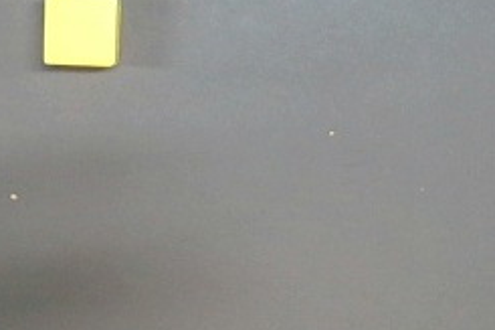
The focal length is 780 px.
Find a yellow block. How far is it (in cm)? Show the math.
Position in the image: (83, 21)
Endpoints: (45, 29), (120, 29)
Size in the image = 120 - 45 = 75 px
Physical size ≈ 5.1 cm
Depth = focal length × physical size / size in the image = 780 × 5.1 / 75 = 53.0 cm
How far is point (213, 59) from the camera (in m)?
0.586
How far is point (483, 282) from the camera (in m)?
0.607
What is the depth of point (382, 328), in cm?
61.3
